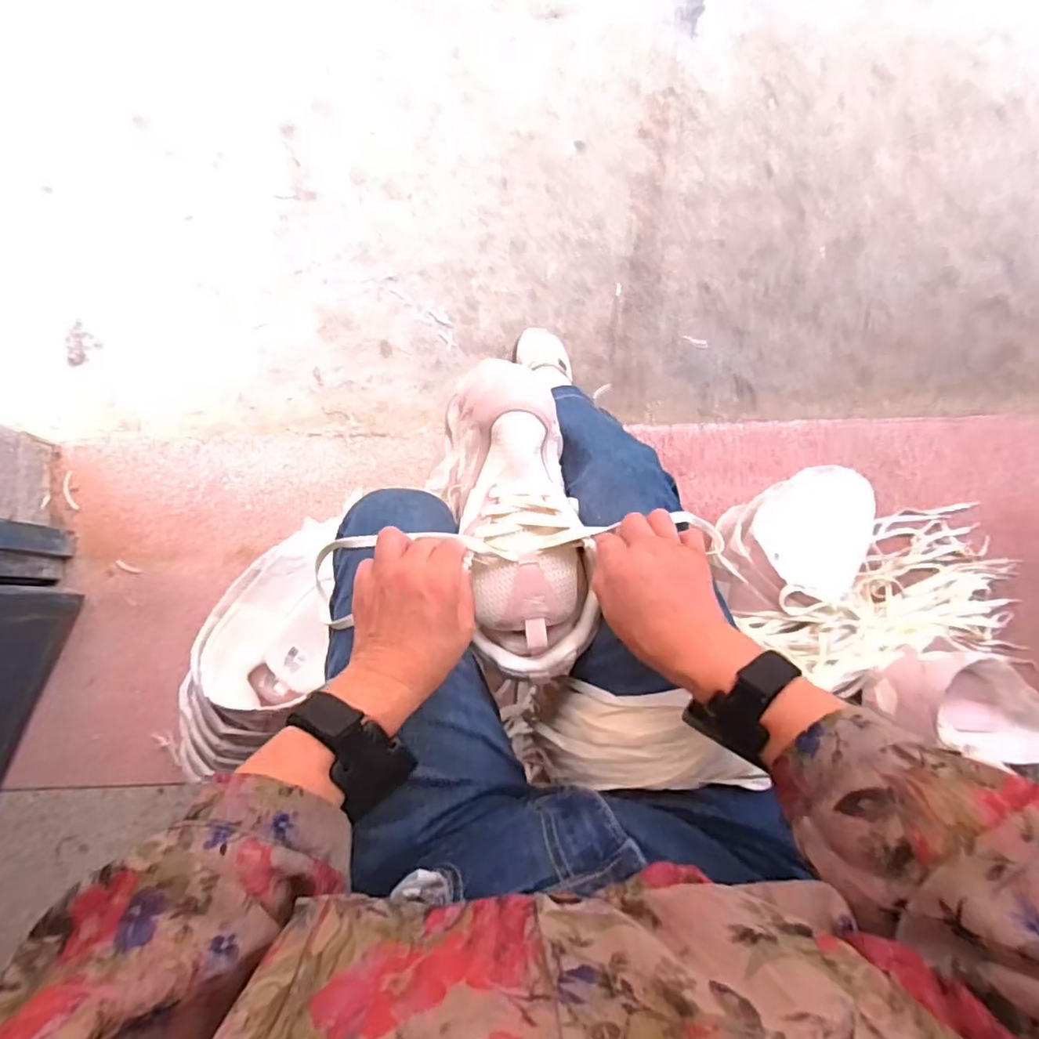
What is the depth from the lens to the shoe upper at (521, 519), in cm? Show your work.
Edges: (489, 359), (559, 676)
Real span across the view ≈ 26.7 cm
Span in pixels = sqrt((559 - 489)^2 + (676 - 359)^2) = 325 px
Focal length ≈ 590 px
Depth = focal length * real span / span in pixels = 590 * 26.7 / 325 = 48.5 cm
